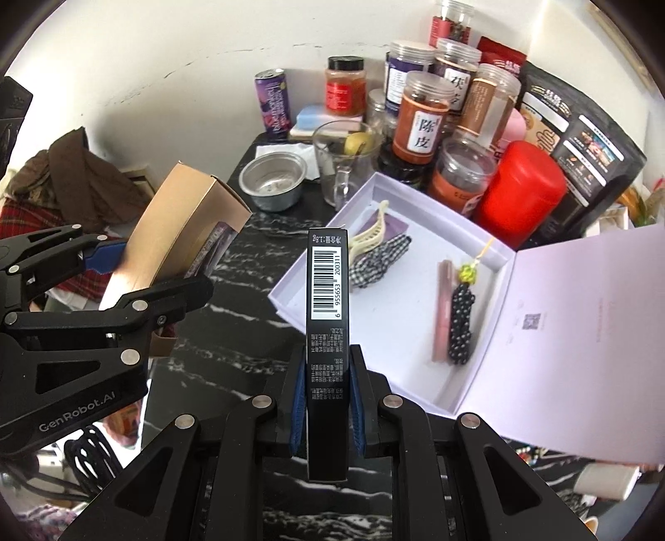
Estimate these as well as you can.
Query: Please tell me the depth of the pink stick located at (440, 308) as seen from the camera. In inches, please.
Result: 11.3
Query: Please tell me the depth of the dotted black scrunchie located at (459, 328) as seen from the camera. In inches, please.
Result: 10.4
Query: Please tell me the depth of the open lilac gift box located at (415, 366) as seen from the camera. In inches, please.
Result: 10.6
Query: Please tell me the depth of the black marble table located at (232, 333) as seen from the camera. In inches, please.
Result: 11.7
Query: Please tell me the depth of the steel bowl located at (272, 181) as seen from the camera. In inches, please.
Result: 15.3
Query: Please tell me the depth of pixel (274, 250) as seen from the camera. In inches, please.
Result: 13.5
